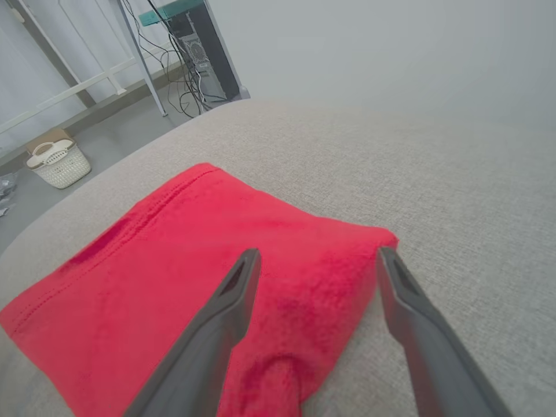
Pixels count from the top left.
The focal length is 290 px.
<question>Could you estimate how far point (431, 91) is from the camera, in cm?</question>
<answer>53.1</answer>
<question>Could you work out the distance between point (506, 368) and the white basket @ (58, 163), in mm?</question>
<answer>1479</answer>
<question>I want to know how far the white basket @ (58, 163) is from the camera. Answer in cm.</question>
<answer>121.0</answer>
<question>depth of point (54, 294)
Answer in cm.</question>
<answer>20.5</answer>
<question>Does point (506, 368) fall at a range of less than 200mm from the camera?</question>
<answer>Yes.</answer>
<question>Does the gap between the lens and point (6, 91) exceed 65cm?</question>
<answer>Yes.</answer>
